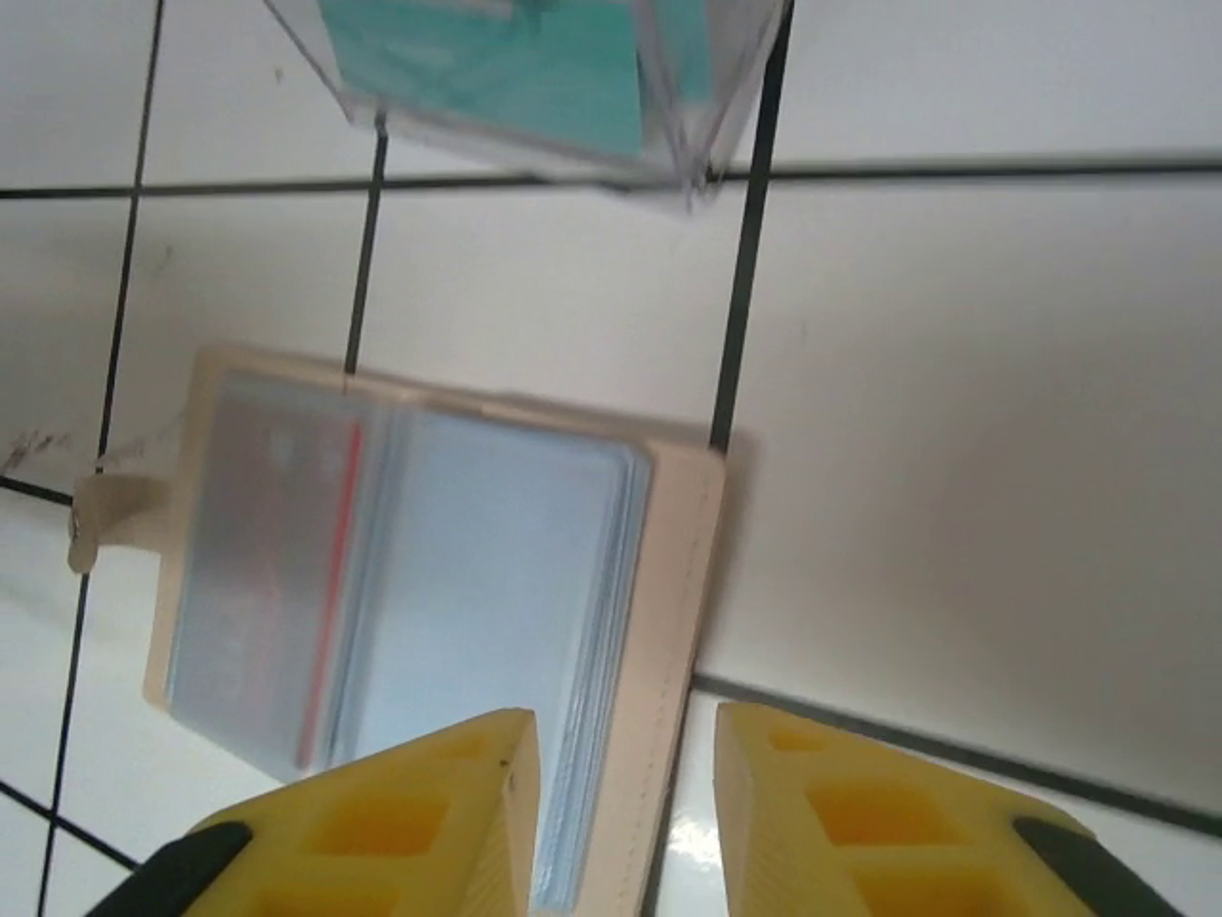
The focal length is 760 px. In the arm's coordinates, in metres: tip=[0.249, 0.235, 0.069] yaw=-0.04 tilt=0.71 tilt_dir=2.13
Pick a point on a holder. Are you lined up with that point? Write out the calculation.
Holder: pixel (678, 612)
Going straight down, the gripper lands at: (753, 674)
Error right in the picture ~ -0.012 m
Error up in the picture ~ 0.012 m
Picture right, in the arm's axes = (cos(yaw), sin(yaw)) = (cos(-0.04), sin(-0.04)) = (0.999, -0.040)
Picture up, in the arm's axes = (-sin(yaw), cos(yaw)) = (0.040, 0.999)
Move = error right * picture right + error up * picture up = -0.012 * (0.999, -0.040) + 0.012 * (0.040, 0.999) = (-0.012, 0.012) m
Target = tip + move = (0.249, 0.235) + (-0.012, 0.012) = (0.237, 0.247) m
Distance to move = sqrt((-0.012)**2 + 0.012**2) = 0.017 m
Lined up (within 0.02 m)? 0.017 < 0.02, so yes
